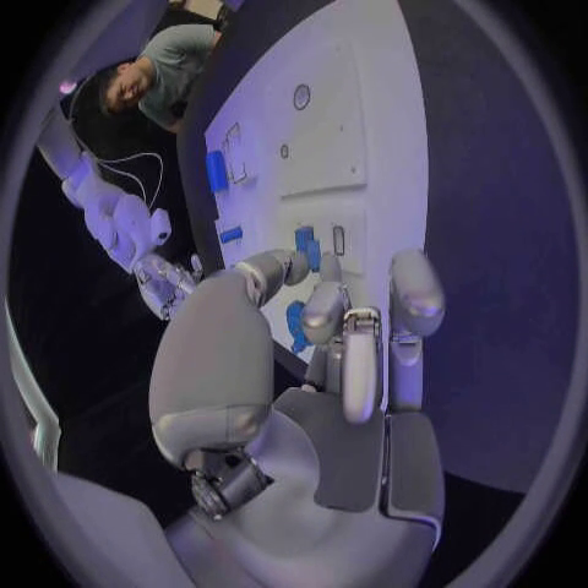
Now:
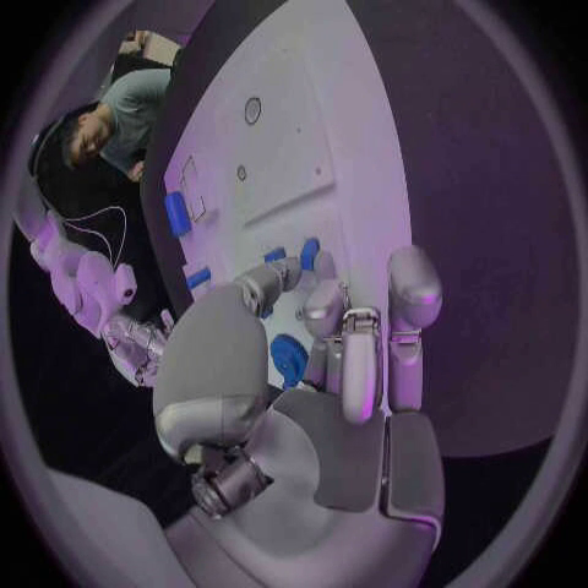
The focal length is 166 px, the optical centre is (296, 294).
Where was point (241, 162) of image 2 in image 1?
[286, 141]
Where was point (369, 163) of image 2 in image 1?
[399, 174]
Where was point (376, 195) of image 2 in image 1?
[400, 204]
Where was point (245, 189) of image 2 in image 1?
[286, 166]
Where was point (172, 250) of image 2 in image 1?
[205, 203]
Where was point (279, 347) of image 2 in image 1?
[293, 312]
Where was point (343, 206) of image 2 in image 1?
[370, 206]
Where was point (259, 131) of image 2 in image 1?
[305, 118]
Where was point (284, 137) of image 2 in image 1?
[327, 131]
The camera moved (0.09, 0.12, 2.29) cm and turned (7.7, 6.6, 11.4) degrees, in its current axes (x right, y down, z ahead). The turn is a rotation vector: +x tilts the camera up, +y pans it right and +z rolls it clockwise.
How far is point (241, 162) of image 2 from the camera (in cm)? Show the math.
Same point in image 1: (286, 141)
Lens distortion: too large to triangulate
Estimated depth ≈ 14.3 cm
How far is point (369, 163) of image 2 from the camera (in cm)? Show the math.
Same point in image 1: (399, 174)
Lens distortion: too large to triangulate
Estimated depth ≈ 9.8 cm
